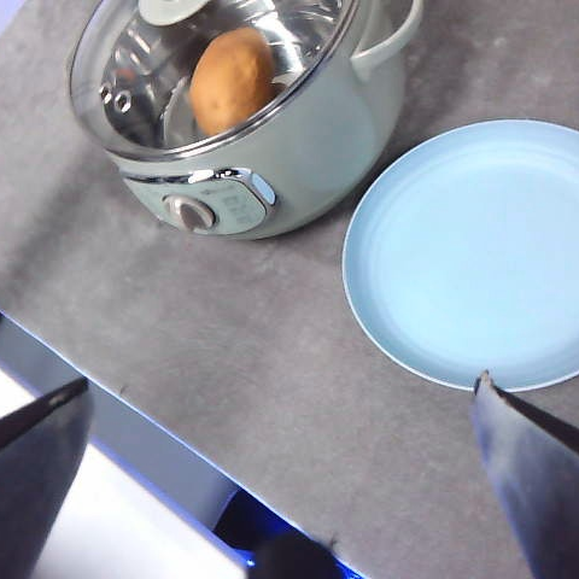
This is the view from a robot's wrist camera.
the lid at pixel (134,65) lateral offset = Left 123 mm
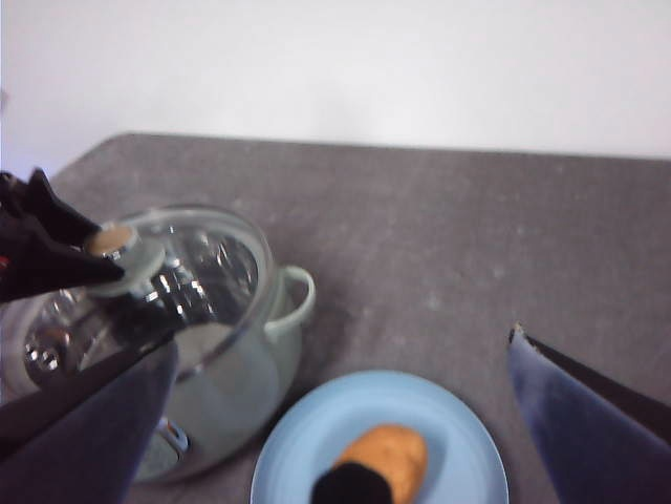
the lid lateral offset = Left 155 mm
